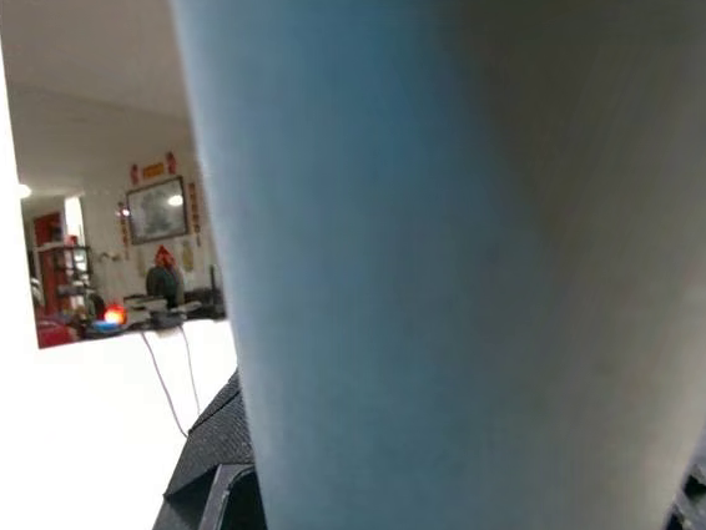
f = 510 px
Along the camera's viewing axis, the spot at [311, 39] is 4.0 cm out.
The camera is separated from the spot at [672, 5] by 3.5 cm.
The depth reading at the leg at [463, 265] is 4.3 cm.
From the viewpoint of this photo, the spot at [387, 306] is 4.6 cm away.
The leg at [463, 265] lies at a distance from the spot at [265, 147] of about 2.0 cm.
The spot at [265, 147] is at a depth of 4.5 cm.
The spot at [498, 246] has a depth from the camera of 4.2 cm.
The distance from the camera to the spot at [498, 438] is 4.9 cm.
